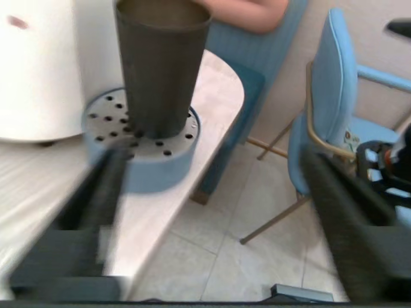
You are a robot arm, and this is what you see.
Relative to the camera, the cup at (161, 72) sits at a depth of 0.225 m.
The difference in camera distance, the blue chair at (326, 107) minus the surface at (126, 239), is 0.474 m.
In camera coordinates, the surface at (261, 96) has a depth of 1.356 m.
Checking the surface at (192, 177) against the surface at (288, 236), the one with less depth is the surface at (192, 177).
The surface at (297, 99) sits 1.309 m from the camera.
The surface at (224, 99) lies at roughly 0.475 m from the camera.
